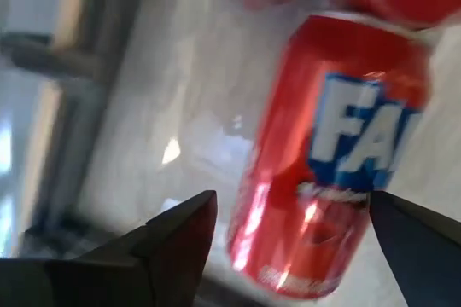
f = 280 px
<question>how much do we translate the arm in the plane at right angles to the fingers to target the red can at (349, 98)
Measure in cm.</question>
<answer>Right 1.2 cm, up 4.4 cm</answer>
